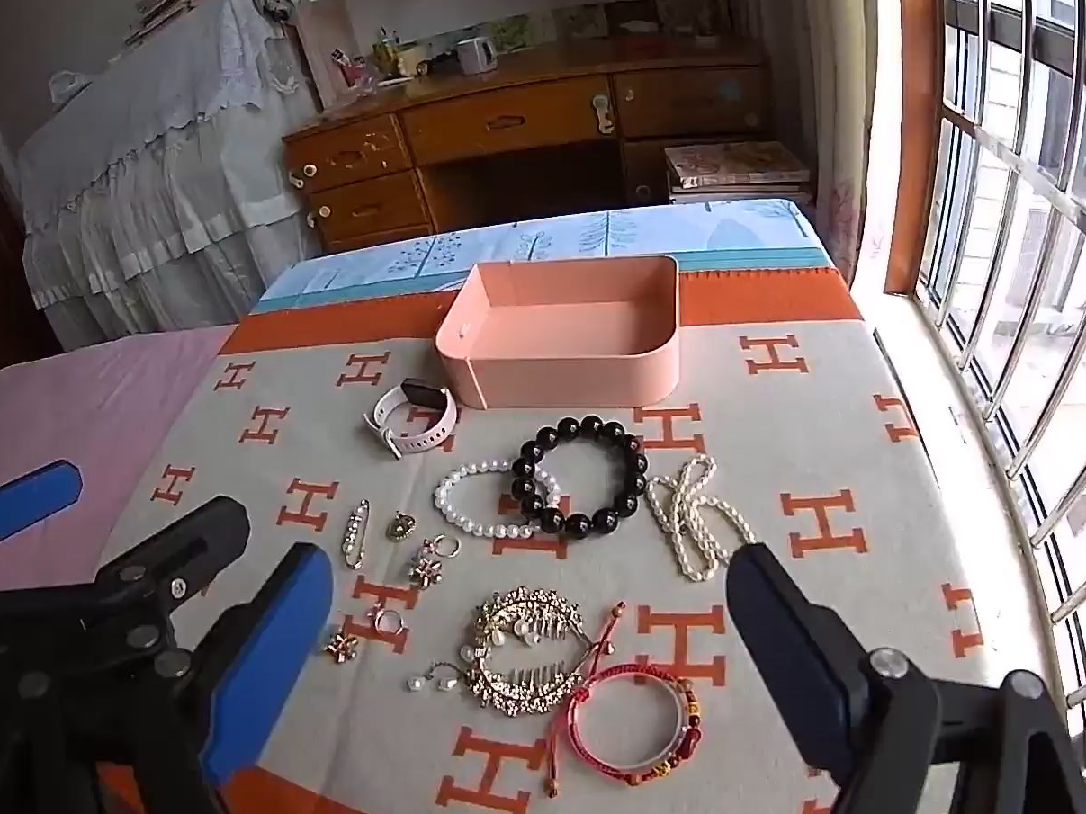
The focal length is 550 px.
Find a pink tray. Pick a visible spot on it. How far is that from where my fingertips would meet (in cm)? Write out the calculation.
Where the fingertips would meet: at (535, 548), depth ≈ 12.9 cm
Pink tray: at (551, 331), depth ≈ 46.2 cm
Forward = object depth - fingertip depth = 46.2 - 12.9 = 33.3 cm
Right of the fingertips ≈ 1.6 cm
Down from the fingertips ≈ -9.1 cm
Distance = √(forward² + right² + down²) = √(33.3² + 1.6² + (-9.1)²) = 34.6 cm
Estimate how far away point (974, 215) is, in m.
0.643
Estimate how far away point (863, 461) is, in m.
0.302
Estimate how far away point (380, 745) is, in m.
0.243
